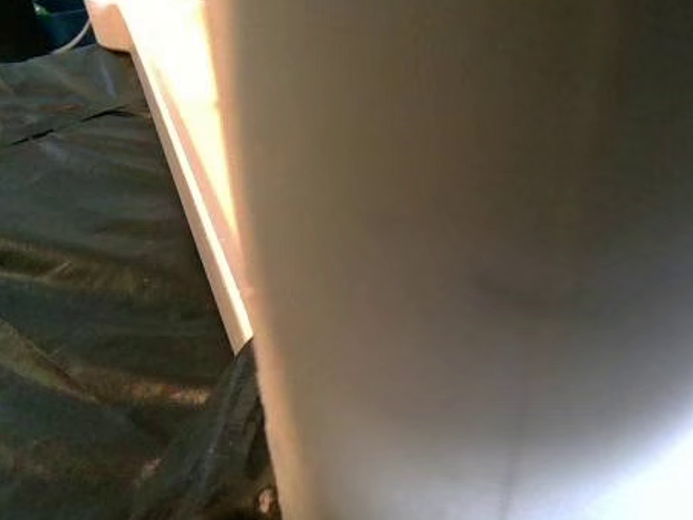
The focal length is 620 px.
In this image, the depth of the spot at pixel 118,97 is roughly 37.4 cm.
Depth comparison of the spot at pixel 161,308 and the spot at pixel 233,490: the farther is the spot at pixel 161,308.
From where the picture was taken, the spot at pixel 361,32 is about 5.2 cm away.
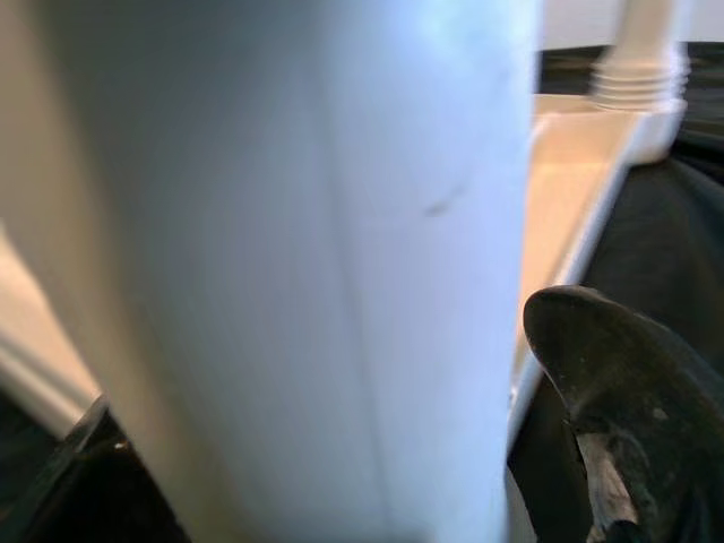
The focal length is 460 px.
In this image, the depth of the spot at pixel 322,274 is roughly 8.0 cm.
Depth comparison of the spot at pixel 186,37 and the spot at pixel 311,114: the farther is the spot at pixel 311,114.
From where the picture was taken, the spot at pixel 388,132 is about 6.8 cm away.
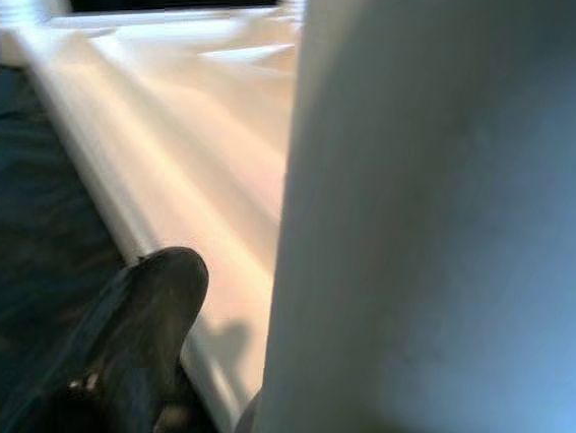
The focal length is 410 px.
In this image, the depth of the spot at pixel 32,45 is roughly 33.6 cm.
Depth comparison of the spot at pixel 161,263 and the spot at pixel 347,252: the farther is the spot at pixel 161,263.
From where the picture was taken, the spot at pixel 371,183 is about 4.6 cm away.
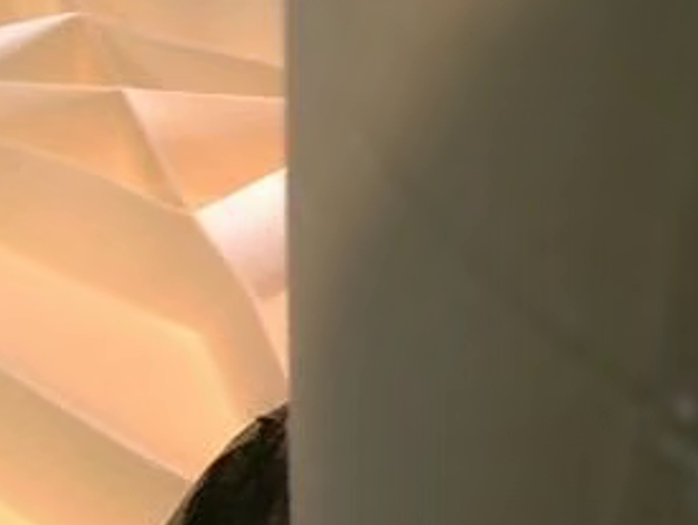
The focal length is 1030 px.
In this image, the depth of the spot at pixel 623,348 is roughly 5.0 cm.
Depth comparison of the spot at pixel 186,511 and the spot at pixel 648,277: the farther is the spot at pixel 186,511.
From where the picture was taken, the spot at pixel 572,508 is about 5.4 cm away.
